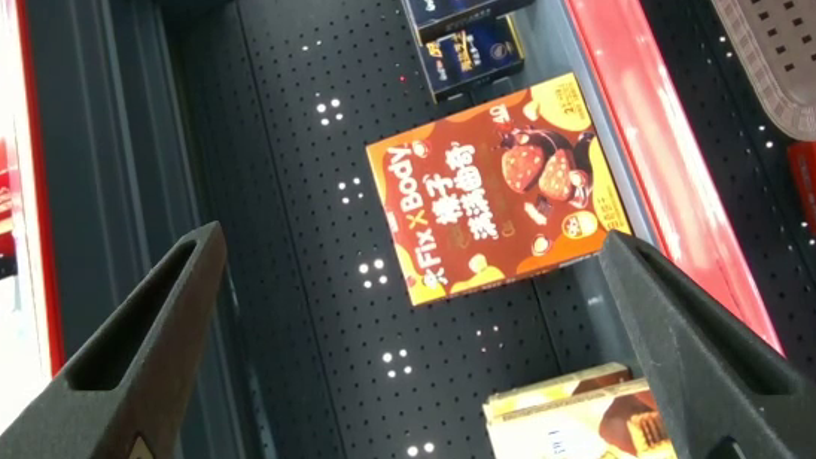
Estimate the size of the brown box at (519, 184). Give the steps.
Actual size ≈ 16.9 cm
Endpoints: (390, 230), (604, 155)
Size in pixels = √((604 - 390)² + (230 - 155)²) = 227 px
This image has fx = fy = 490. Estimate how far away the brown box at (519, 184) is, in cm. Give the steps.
Depth = focal length · actual size / size in pixels = 490 · 16.9 / 227 = 36.5 cm
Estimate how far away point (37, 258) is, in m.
0.389
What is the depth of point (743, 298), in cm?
29.0
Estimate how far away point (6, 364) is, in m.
0.433
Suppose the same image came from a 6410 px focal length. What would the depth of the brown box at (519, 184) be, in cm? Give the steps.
Depth = focal length · actual size / size in pixels = 6410 · 16.9 / 227 = 477.2 cm
